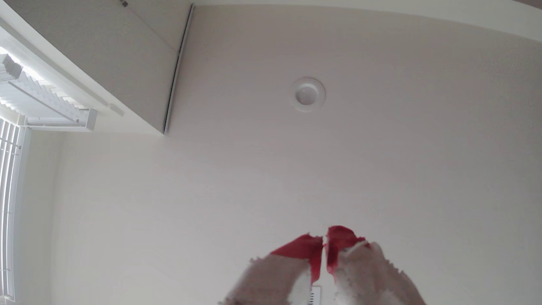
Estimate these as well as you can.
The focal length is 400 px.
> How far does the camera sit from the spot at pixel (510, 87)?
153.9 cm
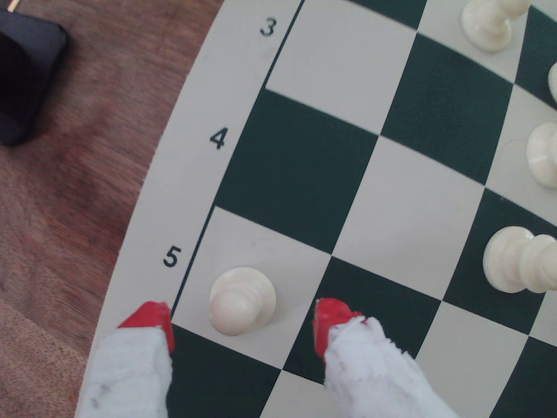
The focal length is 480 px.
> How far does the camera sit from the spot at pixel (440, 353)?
13.5 cm
